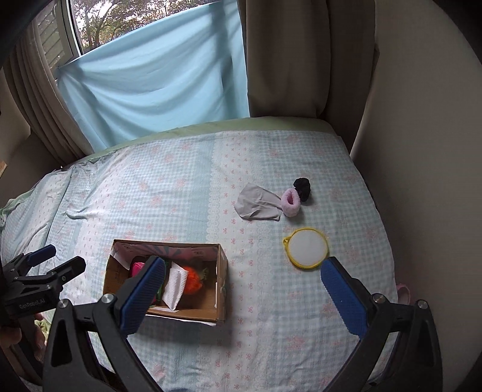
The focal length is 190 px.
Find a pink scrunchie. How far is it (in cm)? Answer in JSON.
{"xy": [290, 199], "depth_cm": 50.5}
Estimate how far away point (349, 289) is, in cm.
7.5
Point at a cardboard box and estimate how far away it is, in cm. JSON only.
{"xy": [205, 306], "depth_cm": 40.1}
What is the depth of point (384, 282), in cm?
36.0
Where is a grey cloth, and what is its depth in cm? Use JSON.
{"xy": [256, 203], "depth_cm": 55.2}
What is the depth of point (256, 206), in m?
0.548
